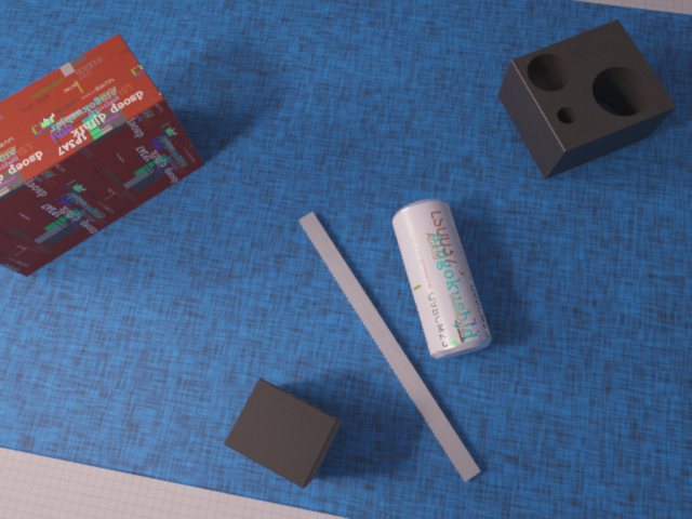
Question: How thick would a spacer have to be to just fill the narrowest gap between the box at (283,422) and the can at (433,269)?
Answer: 9.3 cm

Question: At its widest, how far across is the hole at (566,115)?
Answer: 1.7 cm

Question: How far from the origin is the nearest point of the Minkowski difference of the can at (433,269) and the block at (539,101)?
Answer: 10.6 cm

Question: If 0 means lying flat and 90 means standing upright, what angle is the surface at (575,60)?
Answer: 0°

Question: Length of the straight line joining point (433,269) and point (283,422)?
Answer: 17.3 cm

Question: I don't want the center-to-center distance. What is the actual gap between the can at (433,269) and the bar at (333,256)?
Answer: 2.0 cm

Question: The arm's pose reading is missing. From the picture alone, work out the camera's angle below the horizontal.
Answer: 73°

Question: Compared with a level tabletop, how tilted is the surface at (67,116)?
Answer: 0°

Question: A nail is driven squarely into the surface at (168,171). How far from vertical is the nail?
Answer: 90°

